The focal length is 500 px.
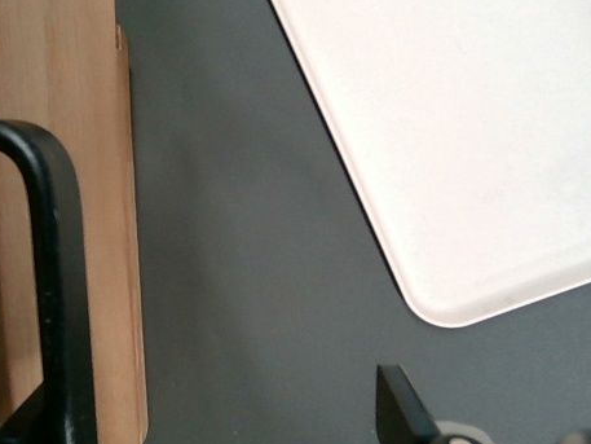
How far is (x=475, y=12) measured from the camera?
1.141 feet

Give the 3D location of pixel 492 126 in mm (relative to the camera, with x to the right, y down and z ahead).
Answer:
(138, -68, 360)

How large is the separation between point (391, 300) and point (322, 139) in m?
0.134

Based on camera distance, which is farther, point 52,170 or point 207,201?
point 207,201

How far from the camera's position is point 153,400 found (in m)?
0.431

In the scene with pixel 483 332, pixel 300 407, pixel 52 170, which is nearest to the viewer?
pixel 52 170

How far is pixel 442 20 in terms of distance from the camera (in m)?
0.351

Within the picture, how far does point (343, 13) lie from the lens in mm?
356

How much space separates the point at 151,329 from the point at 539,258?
308 millimetres

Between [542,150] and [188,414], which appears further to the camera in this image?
[188,414]

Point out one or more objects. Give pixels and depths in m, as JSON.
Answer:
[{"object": "black handle", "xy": [49, 281], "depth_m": 0.115}]

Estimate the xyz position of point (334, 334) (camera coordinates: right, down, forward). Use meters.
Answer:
(0.030, 0.089, 0.401)

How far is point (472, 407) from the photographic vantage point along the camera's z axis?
1.312 ft

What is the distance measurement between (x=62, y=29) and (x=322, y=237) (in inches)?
9.55

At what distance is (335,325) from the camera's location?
0.400 meters

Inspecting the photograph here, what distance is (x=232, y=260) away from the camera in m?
0.400

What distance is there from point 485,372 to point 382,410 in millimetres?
297

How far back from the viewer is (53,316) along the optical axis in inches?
4.53
